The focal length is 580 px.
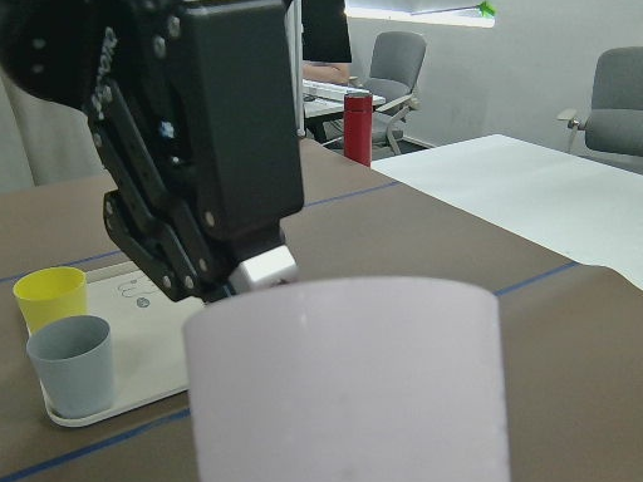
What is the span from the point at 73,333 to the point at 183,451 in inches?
6.70

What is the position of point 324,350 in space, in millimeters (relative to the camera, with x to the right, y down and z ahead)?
(1, 23, 118)

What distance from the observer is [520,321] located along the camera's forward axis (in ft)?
2.328

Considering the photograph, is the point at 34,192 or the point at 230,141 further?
the point at 34,192

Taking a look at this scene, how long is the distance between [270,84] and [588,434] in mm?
510

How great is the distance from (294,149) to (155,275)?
93 millimetres

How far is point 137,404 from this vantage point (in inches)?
22.72

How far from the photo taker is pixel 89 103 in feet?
0.695

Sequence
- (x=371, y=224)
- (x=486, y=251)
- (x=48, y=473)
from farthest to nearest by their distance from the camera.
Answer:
(x=371, y=224)
(x=486, y=251)
(x=48, y=473)

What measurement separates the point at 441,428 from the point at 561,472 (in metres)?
0.452

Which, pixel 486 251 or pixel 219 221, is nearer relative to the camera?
pixel 219 221

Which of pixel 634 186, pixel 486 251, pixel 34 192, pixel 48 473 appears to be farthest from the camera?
pixel 634 186

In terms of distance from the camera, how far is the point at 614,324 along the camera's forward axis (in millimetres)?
704

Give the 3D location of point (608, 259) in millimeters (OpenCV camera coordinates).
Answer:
(520, 33, 1079)

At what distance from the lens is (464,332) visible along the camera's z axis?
128mm

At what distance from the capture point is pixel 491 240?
91.4 centimetres

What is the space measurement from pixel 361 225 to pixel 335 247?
0.091 metres

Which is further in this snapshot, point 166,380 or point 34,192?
point 34,192

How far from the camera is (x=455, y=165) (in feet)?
5.158

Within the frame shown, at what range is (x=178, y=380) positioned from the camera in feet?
2.018

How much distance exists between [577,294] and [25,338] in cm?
69.7

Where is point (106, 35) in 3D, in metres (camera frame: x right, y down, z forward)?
(-0.071, -0.068, 0.190)

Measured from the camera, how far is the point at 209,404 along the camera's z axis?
0.130 meters
